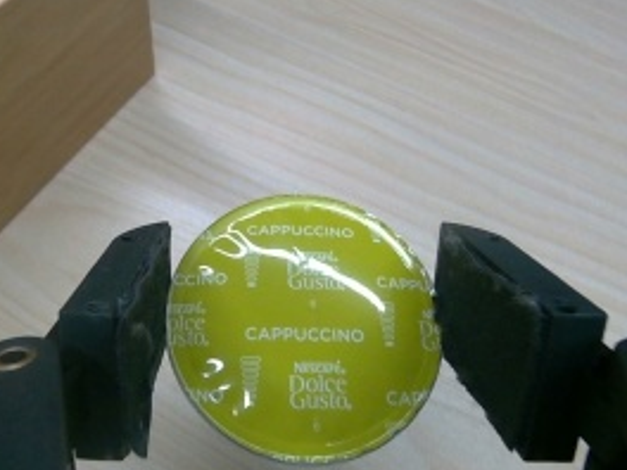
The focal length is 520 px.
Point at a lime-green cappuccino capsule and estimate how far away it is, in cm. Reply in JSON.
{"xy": [305, 338], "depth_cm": 8.3}
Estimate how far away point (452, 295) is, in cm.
8.5
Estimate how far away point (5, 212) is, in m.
0.180
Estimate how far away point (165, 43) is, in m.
0.240
